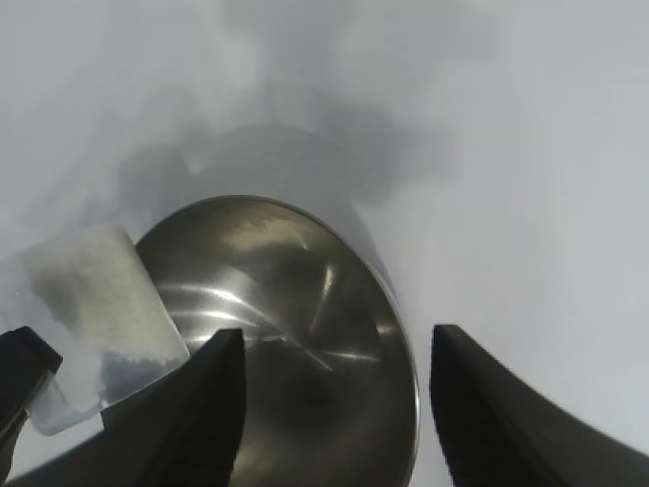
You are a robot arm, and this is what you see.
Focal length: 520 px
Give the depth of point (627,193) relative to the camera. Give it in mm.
It's 303mm away.
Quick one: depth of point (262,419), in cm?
Depth: 35.7cm.
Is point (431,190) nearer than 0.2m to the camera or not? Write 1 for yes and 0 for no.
0
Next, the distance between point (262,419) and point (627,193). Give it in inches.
About 10.6in, straight-line.
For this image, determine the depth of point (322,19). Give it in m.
Maybe 0.381m.
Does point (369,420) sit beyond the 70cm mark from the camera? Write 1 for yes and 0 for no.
0
